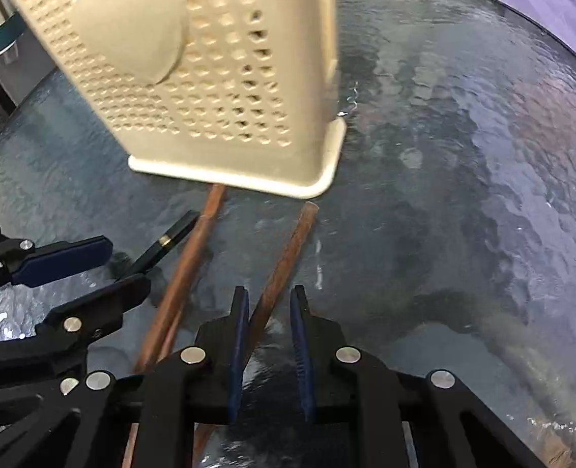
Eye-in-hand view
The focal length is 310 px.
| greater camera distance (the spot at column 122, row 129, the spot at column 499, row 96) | the spot at column 499, row 96 |
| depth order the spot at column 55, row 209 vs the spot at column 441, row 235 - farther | the spot at column 55, row 209 |
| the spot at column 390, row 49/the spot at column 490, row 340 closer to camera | the spot at column 490, row 340 |
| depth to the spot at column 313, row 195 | 15 centimetres |
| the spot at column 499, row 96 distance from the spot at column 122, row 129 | 26 centimetres |
